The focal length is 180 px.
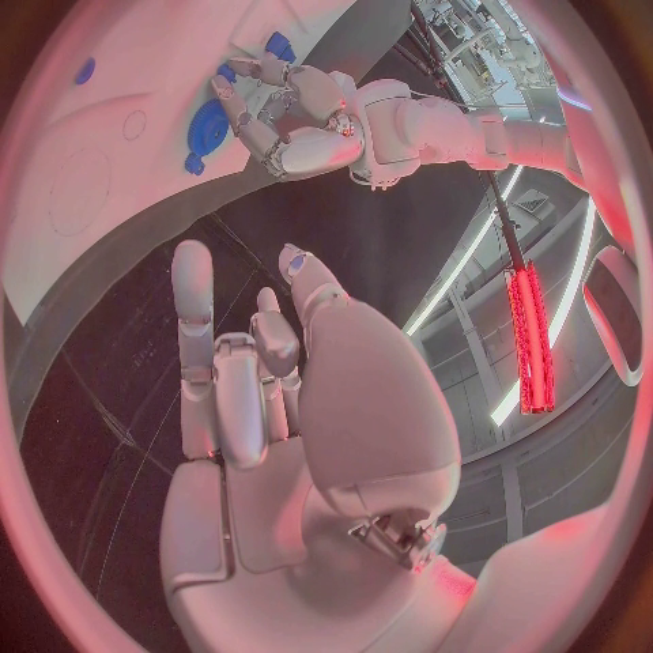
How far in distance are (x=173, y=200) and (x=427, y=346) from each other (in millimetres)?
3379

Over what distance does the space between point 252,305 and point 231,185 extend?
0.607 m

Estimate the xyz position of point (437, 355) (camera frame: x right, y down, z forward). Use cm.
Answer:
(192.4, 39.7, 263.9)

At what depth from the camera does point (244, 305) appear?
0.848m

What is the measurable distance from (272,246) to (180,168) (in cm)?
81.7

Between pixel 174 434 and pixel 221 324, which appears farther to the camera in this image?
pixel 221 324

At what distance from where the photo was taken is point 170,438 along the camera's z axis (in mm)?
494

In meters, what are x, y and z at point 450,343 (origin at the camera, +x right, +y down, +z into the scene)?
(2.056, 0.226, 2.451)

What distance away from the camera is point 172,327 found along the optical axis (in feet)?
1.860

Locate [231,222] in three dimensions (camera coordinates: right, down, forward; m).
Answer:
(-0.456, -0.428, 0.829)

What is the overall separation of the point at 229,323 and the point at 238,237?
388mm

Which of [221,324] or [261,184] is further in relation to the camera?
[221,324]

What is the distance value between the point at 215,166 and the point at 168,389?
2.059 feet

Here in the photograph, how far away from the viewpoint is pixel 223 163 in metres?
0.234

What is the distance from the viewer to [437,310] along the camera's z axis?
107.53 inches

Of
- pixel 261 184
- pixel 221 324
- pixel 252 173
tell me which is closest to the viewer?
pixel 252 173

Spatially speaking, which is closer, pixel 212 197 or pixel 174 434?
pixel 212 197

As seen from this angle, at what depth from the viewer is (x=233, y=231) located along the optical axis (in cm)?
85.5

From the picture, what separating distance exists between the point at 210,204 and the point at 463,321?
299.4cm

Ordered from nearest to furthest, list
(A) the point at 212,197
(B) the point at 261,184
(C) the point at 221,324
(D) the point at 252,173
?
(A) the point at 212,197
(D) the point at 252,173
(B) the point at 261,184
(C) the point at 221,324

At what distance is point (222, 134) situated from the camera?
6.19 inches

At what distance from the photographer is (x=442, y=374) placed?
2.503 meters

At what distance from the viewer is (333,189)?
2.436 feet
